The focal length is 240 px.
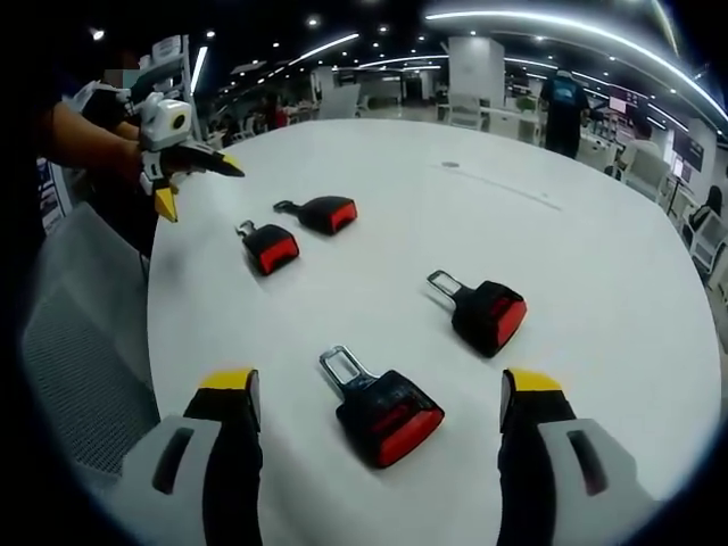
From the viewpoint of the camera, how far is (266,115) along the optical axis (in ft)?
12.440

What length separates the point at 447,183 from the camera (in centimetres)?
41.9

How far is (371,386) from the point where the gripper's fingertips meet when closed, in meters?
0.007

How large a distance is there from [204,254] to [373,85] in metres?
6.351

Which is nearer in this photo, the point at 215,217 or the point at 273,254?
the point at 273,254

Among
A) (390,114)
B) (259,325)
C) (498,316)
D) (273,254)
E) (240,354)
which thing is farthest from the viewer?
(390,114)

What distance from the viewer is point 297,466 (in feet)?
0.352

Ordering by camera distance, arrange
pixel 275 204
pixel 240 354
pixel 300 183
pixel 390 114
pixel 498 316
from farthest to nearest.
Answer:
pixel 390 114 > pixel 300 183 > pixel 275 204 > pixel 240 354 > pixel 498 316

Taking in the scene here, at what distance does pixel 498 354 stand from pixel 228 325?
240mm

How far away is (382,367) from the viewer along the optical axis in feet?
0.535

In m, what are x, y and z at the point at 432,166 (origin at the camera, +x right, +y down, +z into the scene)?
(0.140, -0.234, 0.504)

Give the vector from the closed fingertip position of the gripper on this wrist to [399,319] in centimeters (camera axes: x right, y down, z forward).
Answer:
(1.9, -2.0, 7.1)

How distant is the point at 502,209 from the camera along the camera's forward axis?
33.3cm

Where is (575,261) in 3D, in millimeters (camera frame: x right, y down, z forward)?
(263, -10, 228)

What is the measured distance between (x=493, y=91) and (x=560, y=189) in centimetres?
466.8

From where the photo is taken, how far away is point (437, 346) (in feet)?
0.565

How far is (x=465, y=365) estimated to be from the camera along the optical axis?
15.6 cm

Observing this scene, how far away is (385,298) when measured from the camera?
8.47 inches

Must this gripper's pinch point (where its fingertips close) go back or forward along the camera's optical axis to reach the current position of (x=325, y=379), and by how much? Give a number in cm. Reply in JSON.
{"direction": "forward", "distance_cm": 3.3}

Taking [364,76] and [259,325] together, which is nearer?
[259,325]

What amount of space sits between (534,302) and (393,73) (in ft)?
20.790

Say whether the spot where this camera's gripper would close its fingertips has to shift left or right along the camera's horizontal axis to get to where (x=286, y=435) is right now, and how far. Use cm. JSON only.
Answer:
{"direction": "left", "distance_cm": 6.1}

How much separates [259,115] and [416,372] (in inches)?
209.29

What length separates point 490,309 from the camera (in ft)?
0.517

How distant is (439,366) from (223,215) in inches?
18.00

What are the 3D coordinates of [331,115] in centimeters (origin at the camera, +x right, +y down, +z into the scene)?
(-28.5, -109.4, 144.7)
